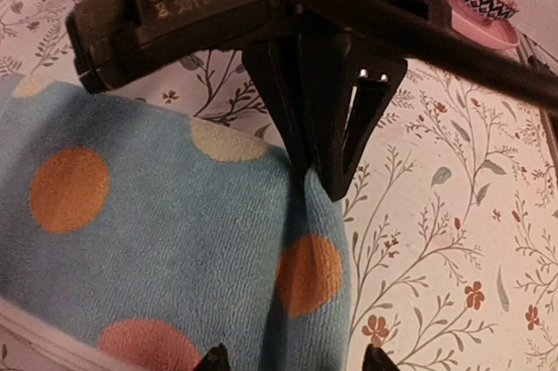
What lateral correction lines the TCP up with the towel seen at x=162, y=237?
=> About 2.3 inches left, I think.
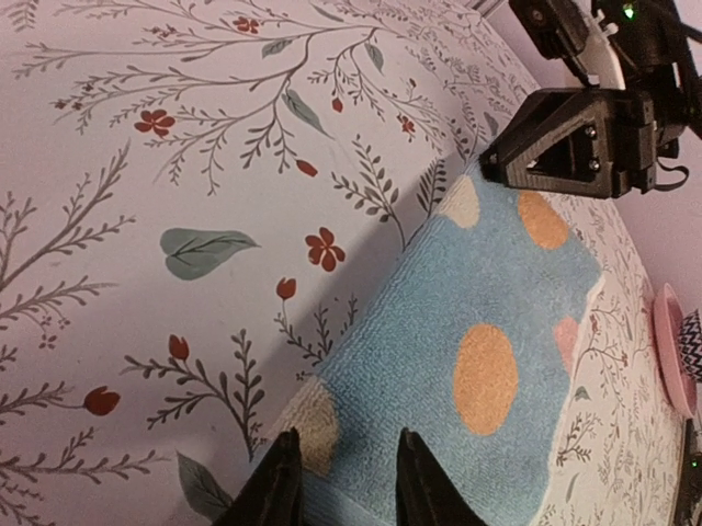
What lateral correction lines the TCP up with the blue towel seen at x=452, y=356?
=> About 1.5 inches right, I think.
